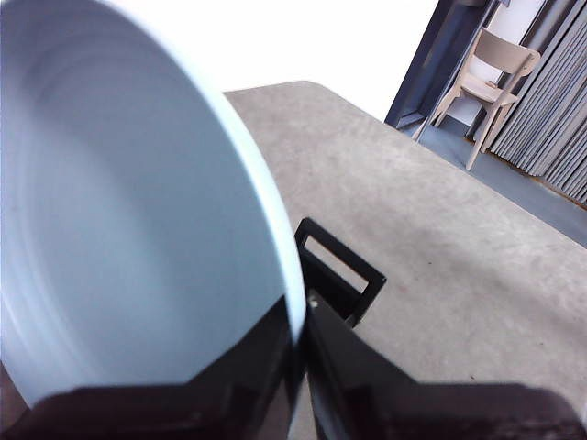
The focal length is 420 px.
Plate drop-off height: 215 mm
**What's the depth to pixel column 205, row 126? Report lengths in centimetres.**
13.0 cm.

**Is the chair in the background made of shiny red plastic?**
No, the chair in the background looks like light-colored wood.

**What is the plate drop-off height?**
215 mm

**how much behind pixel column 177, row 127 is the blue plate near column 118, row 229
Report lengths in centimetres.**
3.5 cm.

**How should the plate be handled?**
Grip it gently by the rim.

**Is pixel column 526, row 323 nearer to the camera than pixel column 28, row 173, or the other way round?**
Pixel column 28, row 173.

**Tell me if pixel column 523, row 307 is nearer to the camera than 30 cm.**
Nope.

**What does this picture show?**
A pale blue plate fills the left side close to the camera, with a black object on a gray-brown surface behind it and a wooden chair in the background.

